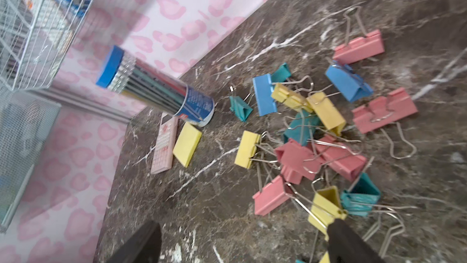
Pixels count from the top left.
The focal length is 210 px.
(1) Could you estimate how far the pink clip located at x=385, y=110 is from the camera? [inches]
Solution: Somewhere near 8 in.
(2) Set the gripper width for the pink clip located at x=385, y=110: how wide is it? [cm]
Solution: Best guess: 3 cm.
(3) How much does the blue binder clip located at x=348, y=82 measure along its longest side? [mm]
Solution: 50 mm, roughly.
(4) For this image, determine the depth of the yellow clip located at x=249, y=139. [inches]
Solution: It's roughly 13 in from the lens.
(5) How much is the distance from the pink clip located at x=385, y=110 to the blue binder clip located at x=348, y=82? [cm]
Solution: Somewhere around 5 cm.
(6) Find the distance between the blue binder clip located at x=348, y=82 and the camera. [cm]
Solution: That's 23 cm.
